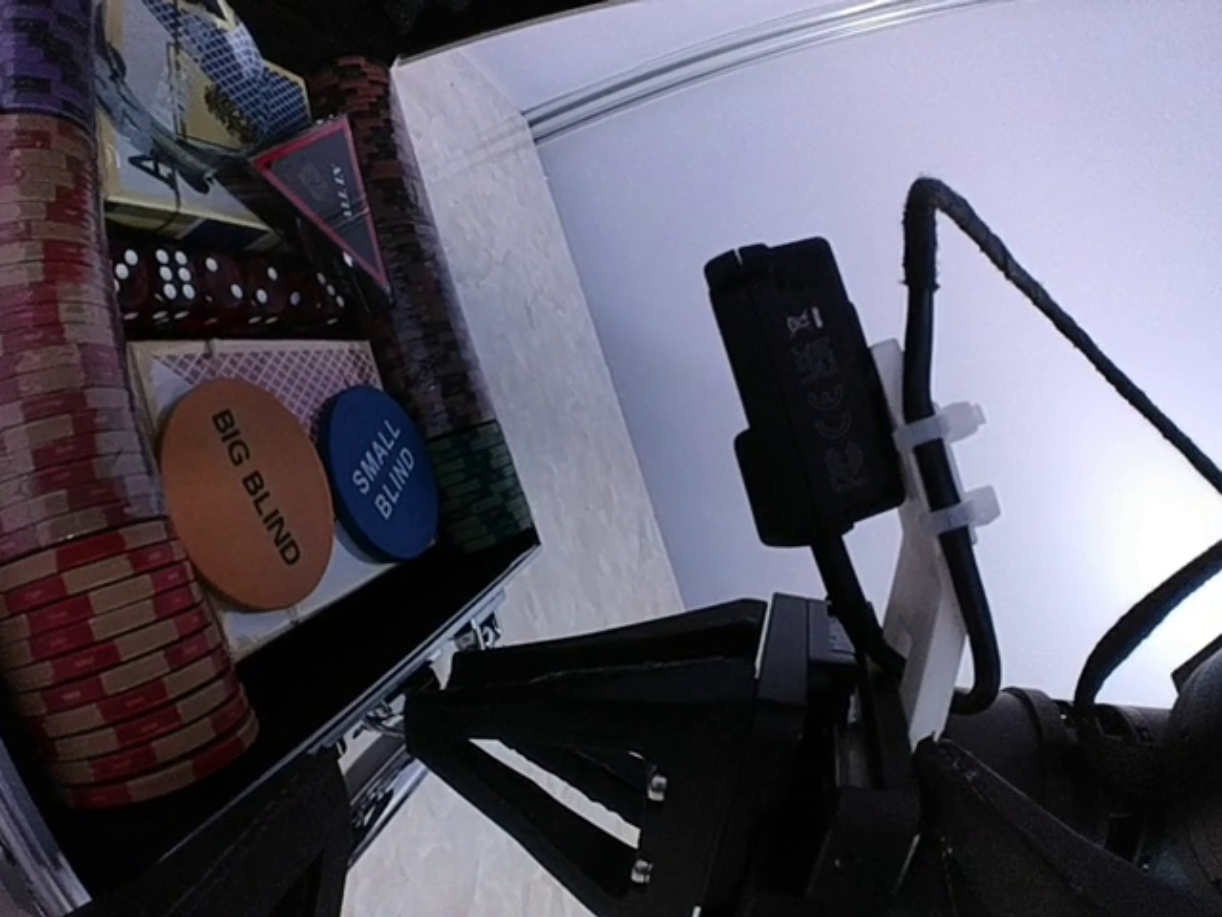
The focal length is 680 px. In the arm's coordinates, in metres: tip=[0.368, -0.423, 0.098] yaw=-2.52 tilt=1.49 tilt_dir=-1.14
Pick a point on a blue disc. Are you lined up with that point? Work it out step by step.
Blue disc: at (379, 469)
Spot straight below the gripper: (621, 793)
Error right in the picture ≈ -0.018 m
Error up in the picture ≈ 0.089 m
Picture right, in the arm's axes = (cos(yaw), sin(yaw)) = (cos(-2.52), sin(-2.52)) = (-0.813, -0.582)
Picture up, in the arm's axes = (-sin(yaw), cos(yaw)) = (0.582, -0.813)
Move = error right * picture right + error up * picture up = -0.018 * (-0.813, -0.582) + 0.089 * (0.582, -0.813) = (0.066, -0.062) m
Target = tip + move = (0.368, -0.423) + (0.066, -0.062) = (0.434, -0.485) m
Length of the move = sqrt(0.066^2 + (-0.062)^2) = 0.091 m
Lined up (within 0.02 m)? 0.091 >= 0.02, so no
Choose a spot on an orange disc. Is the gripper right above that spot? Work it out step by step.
Orange disc: at (249, 495)
Spot straight below the gripper: (621, 793)
Error right in the picture ≈ -0.046 m
Error up in the picture ≈ 0.048 m
Picture right, in the arm's axes = (cos(yaw), sin(yaw)) = (cos(-2.52), sin(-2.52)) = (-0.813, -0.582)
Picture up, in the arm's axes = (-sin(yaw), cos(yaw)) = (0.582, -0.813)
Move = error right * picture right + error up * picture up = -0.046 * (-0.813, -0.582) + 0.048 * (0.582, -0.813) = (0.065, -0.012) m
Target = tip + move = (0.368, -0.423) + (0.065, -0.012) = (0.433, -0.435) m
Length of the move = sqrt(0.065^2 + (-0.012)^2) = 0.066 m
Lined up (within 0.02 m)? 0.066 >= 0.02, so no
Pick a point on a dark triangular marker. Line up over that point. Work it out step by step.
Dark triangular marker: at (333, 199)
Spot straight below the gripper: (621, 793)
Error right in the picture ≈ -0.078 m
Error up in the picture ≈ 0.142 m
Picture right, in the arm's axes = (cos(yaw), sin(yaw)) = (cos(-2.52), sin(-2.52)) = (-0.813, -0.582)
Picture up, in the arm's axes = (-sin(yaw), cos(yaw)) = (0.582, -0.813)
Move = error right * picture right + error up * picture up = -0.078 * (-0.813, -0.582) + 0.142 * (0.582, -0.813) = (0.146, -0.070) m
Target = tip + move = (0.368, -0.423) + (0.146, -0.070) = (0.514, -0.493) m
Length of the move = sqrt(0.146^2 + (-0.070)^2) = 0.162 m
Already lined up (within 0.02 m)? 0.162 >= 0.02, so no
